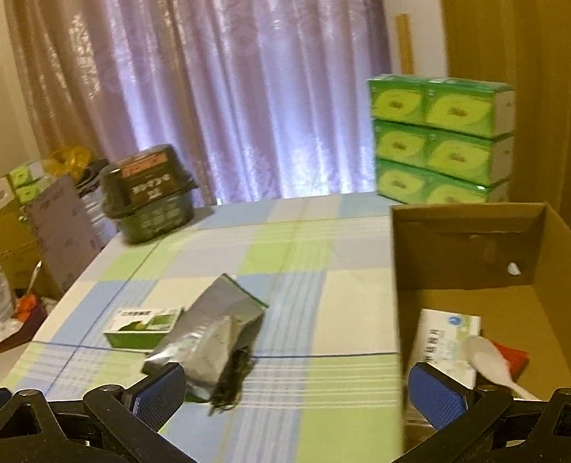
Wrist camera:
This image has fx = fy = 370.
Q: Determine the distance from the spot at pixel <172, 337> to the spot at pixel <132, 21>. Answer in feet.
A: 5.0 ft
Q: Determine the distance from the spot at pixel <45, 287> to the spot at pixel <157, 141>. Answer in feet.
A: 2.7 ft
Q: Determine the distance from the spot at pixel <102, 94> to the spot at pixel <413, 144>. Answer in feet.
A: 4.9 ft
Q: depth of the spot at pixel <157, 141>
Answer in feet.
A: 5.3 ft
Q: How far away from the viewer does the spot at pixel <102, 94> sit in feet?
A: 5.1 ft
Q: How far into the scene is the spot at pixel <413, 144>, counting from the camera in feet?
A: 2.1 ft
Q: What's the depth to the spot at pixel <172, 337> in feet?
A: 1.3 ft
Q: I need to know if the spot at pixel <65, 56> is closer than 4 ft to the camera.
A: No
